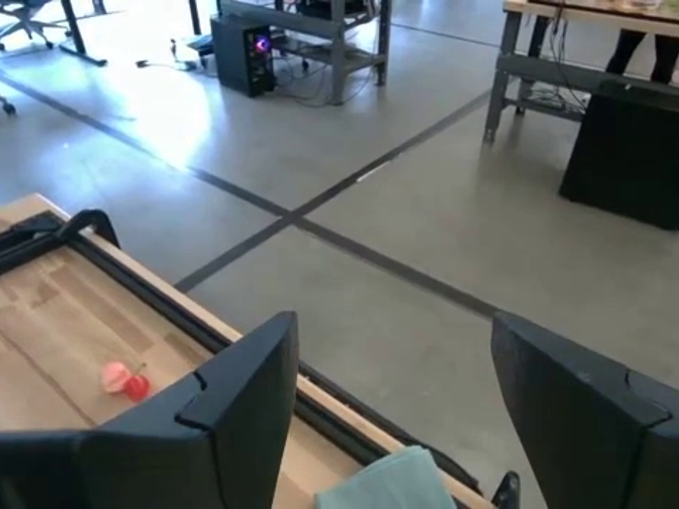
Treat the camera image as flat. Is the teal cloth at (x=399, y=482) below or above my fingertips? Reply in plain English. The teal cloth at (x=399, y=482) appears below the fingertips in the camera image.
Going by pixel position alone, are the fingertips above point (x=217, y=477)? Yes.
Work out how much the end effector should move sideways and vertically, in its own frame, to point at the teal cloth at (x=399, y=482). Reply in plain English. The alignment correction needed for the teal cloth at (x=399, y=482) in the gripper's frame is 2.1 centimeters right and 28.9 centimeters down.
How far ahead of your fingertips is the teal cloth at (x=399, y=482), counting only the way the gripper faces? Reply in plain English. Depth-wise, along the approach, the teal cloth at (x=399, y=482) lies in front of the fingers by 22.3 centimeters.
